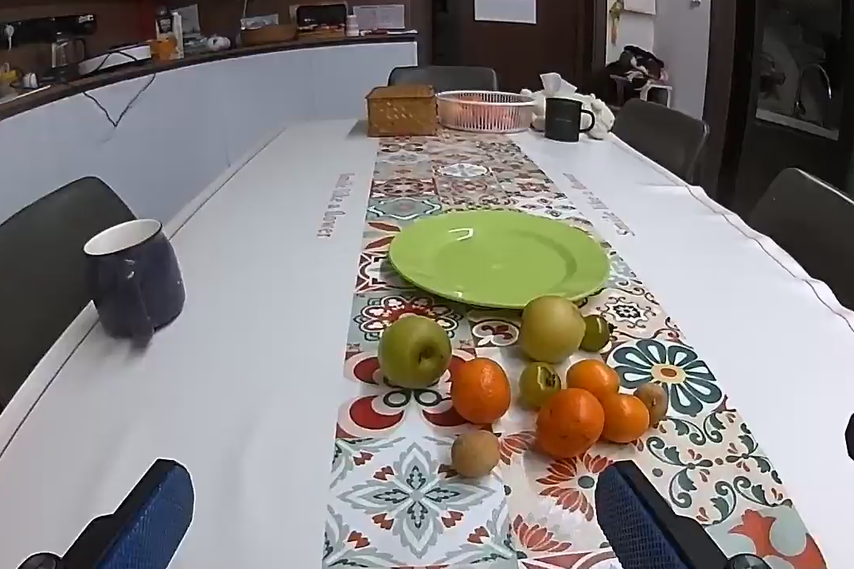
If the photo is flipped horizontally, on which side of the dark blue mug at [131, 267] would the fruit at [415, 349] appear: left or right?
Left
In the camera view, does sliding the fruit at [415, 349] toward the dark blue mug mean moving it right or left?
Left
